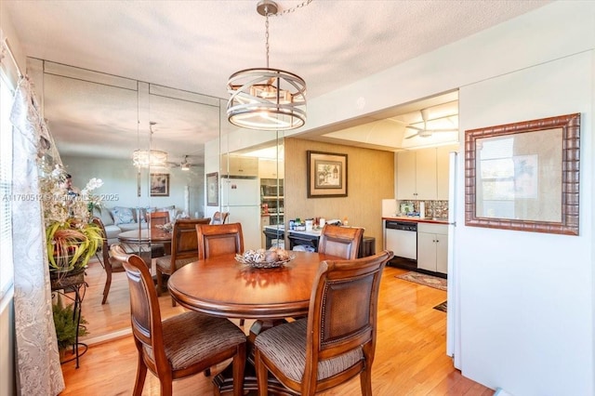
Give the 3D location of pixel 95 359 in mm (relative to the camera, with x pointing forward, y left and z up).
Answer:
(2361, 1680, -1340)

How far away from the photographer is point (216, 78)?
9.47ft

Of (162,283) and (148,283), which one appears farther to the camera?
(162,283)

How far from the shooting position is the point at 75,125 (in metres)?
2.71

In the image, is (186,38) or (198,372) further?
(186,38)

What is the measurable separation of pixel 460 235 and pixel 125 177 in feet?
10.2

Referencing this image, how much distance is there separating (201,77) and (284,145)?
1519 mm

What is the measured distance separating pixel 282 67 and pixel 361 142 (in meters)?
2.19

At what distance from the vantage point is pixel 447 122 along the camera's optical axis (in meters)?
4.41

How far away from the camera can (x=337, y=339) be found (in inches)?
52.4

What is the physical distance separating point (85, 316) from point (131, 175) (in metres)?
1.49

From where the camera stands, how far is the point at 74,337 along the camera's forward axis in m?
2.33

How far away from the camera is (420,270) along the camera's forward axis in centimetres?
468

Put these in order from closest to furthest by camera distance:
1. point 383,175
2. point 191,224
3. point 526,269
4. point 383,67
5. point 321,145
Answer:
point 526,269 < point 383,67 < point 191,224 < point 321,145 < point 383,175

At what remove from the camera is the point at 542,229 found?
1.75m

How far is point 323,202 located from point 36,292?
3.45m

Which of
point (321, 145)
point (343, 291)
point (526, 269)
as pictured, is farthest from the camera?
point (321, 145)

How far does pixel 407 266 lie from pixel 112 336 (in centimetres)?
428

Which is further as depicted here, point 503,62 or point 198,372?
point 503,62

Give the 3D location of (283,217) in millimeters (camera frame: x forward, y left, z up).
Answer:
(4148, 210, -278)

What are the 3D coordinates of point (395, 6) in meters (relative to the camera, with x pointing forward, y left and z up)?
(1.78, -0.61, 1.20)

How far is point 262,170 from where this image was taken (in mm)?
4250

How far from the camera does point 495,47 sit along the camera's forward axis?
197 cm
